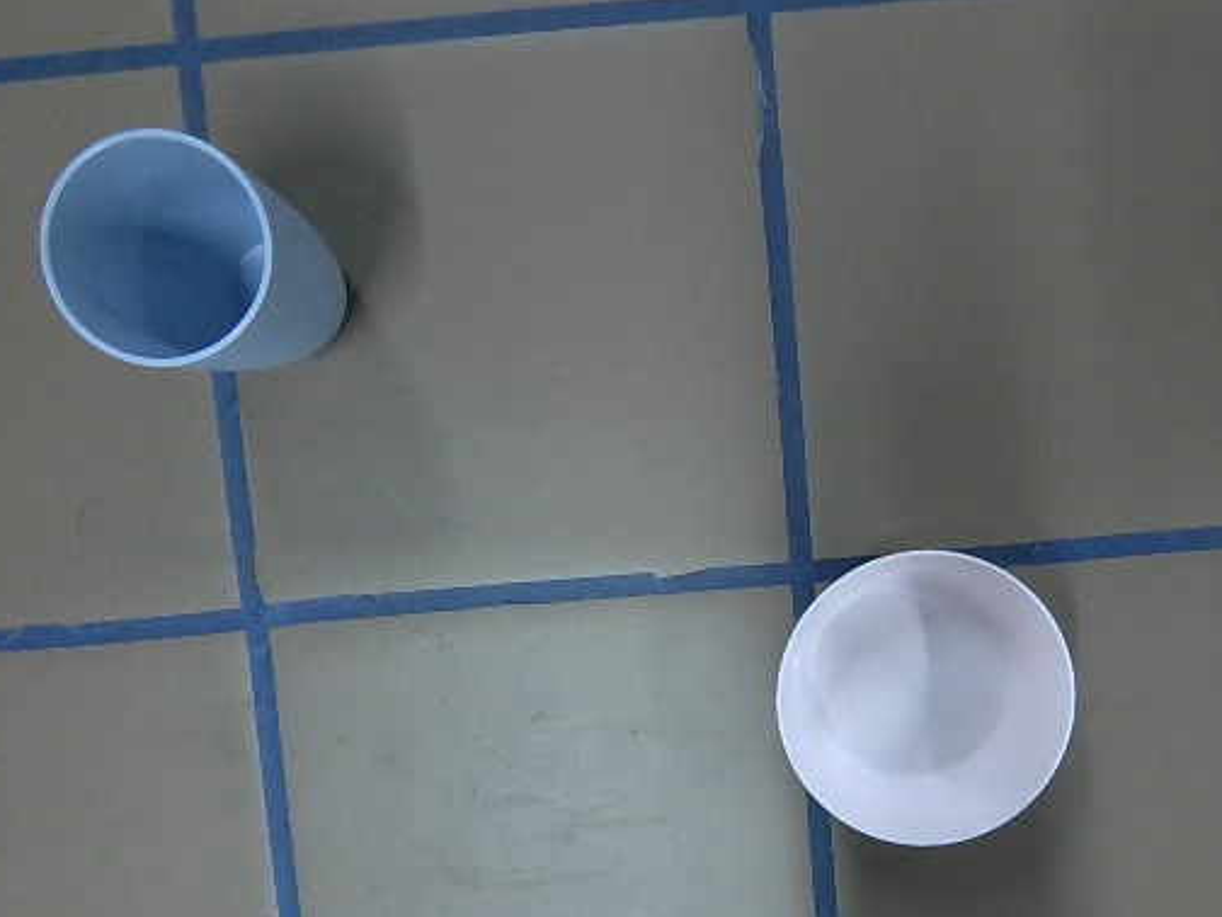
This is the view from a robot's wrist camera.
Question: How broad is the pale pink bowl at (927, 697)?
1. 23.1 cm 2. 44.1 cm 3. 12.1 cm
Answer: 3

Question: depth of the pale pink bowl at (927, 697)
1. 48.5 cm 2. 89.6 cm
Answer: 1

